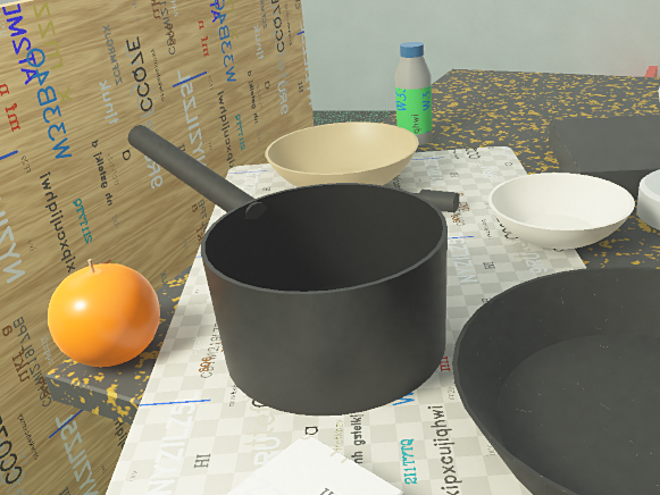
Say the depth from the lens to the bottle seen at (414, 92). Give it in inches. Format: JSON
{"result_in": 34.9}
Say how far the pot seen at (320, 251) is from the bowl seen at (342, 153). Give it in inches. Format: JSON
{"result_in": 11.7}
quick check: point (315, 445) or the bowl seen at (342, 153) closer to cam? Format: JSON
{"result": "point (315, 445)"}
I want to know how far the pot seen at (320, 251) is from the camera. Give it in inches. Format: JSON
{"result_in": 23.3}
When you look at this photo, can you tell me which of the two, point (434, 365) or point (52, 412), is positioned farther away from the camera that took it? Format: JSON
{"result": "point (52, 412)"}
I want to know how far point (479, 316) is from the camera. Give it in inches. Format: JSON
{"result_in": 18.6}
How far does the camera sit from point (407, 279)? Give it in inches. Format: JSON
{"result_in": 17.1}
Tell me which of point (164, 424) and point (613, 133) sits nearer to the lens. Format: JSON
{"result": "point (164, 424)"}
